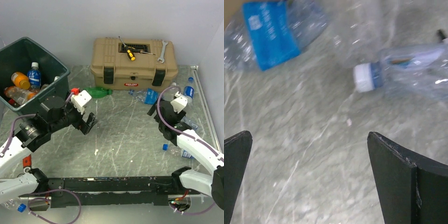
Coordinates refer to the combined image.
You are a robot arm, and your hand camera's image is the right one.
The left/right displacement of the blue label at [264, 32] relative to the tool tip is sixty-four millimetres to the left.
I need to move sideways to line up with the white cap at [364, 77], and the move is fifty-six millimetres to the right.
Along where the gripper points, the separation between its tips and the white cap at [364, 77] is eighty-eight millimetres.
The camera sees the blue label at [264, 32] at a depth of two hundred sixty-four millimetres.
